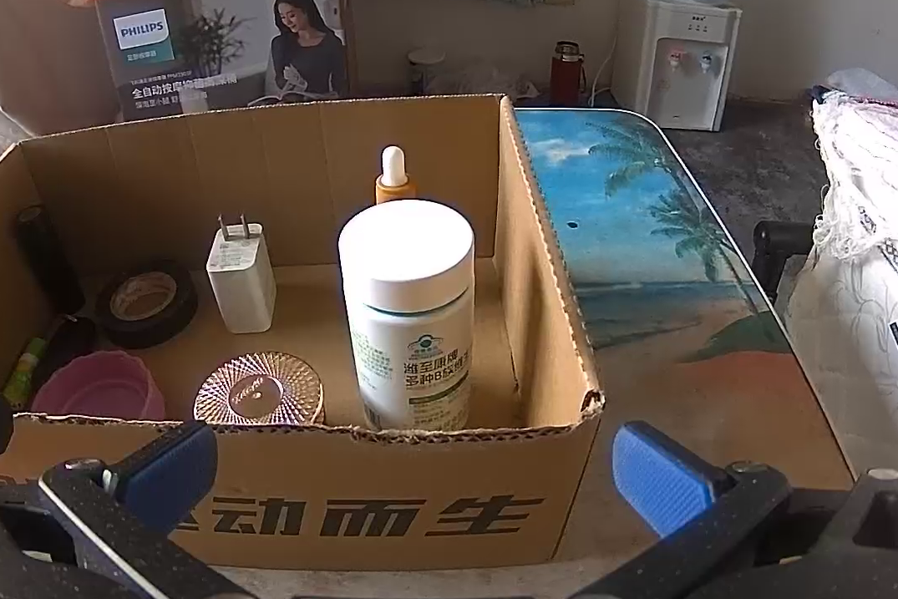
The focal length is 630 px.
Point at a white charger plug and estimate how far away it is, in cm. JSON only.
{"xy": [239, 270], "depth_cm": 33.8}
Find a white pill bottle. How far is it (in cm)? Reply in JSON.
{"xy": [406, 255], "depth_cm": 23.8}
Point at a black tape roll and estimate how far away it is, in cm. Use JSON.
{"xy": [146, 303], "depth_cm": 37.4}
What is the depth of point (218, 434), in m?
0.174
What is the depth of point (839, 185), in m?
0.467
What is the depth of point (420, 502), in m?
0.201
